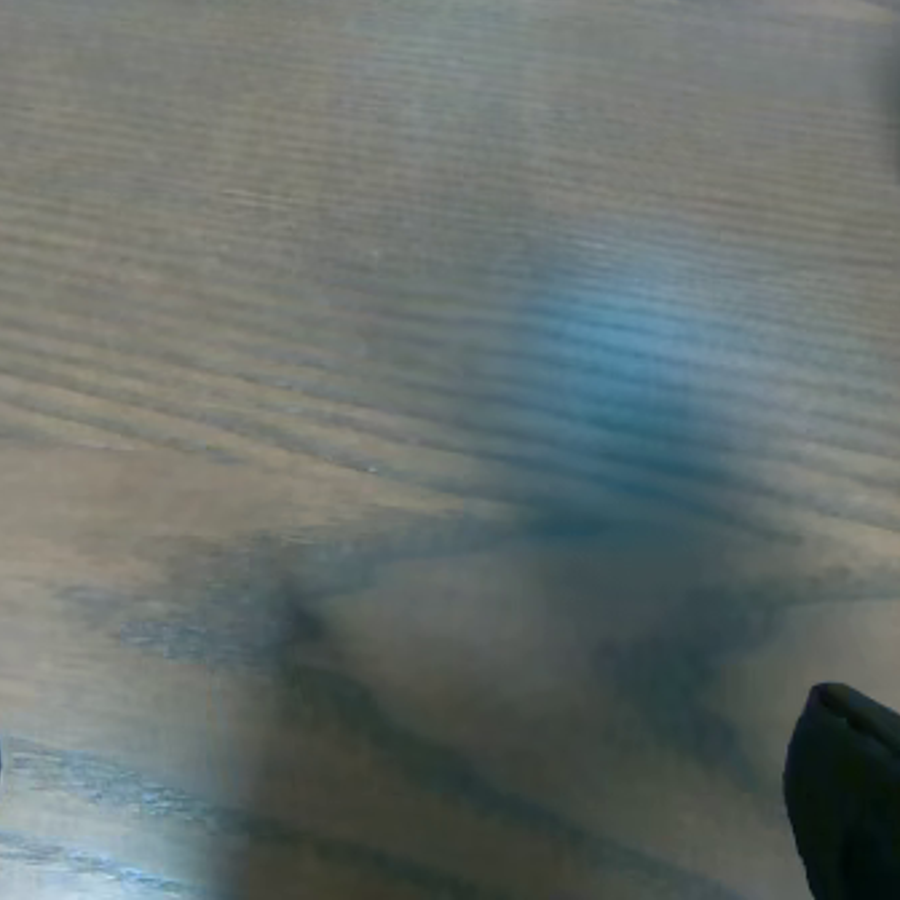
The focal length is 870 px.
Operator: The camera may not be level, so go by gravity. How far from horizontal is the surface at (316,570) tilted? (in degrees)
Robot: 0
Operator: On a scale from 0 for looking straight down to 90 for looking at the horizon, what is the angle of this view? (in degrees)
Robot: 24
